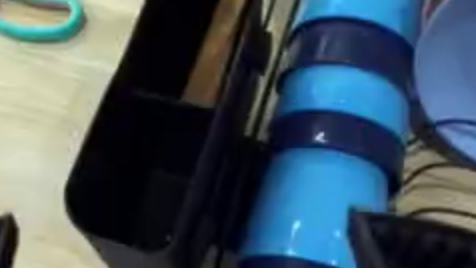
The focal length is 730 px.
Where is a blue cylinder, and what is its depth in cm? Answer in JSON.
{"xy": [339, 123], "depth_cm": 36.3}
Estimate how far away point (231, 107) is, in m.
0.36
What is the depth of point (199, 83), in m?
0.37
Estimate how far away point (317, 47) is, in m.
0.39
